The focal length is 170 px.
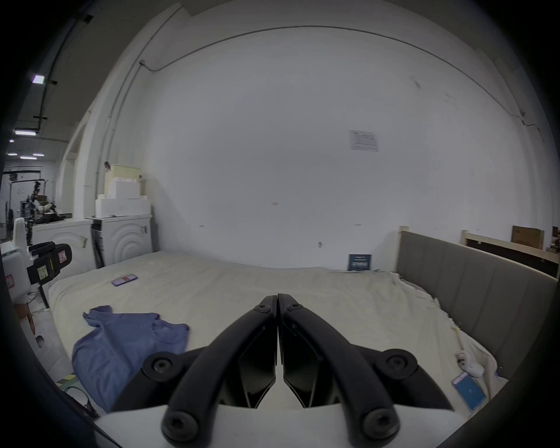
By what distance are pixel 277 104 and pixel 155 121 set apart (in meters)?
1.52

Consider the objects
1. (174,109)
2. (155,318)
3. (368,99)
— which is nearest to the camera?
(155,318)

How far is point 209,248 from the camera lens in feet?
4.41

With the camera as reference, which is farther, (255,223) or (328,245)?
(255,223)

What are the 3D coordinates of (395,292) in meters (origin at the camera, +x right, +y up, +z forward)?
(0.591, -0.351, 0.675)

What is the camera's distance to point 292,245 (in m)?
1.22

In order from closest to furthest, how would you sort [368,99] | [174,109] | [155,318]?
[155,318] < [368,99] < [174,109]

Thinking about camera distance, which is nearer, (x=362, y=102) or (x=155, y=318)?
(x=155, y=318)

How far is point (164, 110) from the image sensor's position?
133.5cm

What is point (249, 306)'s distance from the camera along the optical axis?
64.0 cm

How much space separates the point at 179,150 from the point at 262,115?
0.87 meters

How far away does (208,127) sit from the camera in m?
1.25

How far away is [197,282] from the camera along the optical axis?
813mm

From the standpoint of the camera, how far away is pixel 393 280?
0.81 metres

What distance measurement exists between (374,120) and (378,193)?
0.61 meters

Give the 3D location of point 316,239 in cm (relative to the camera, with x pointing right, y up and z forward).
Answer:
(25.9, -11.0, 118.4)

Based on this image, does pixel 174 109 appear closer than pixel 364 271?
No

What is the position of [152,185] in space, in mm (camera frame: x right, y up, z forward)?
(-1398, 429, 1434)

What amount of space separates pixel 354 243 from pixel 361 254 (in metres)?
0.10

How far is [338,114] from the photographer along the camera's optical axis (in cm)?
106.9

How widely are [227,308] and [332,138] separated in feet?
4.16

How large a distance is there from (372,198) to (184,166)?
1.64 meters

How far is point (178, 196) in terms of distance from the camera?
1.37 meters
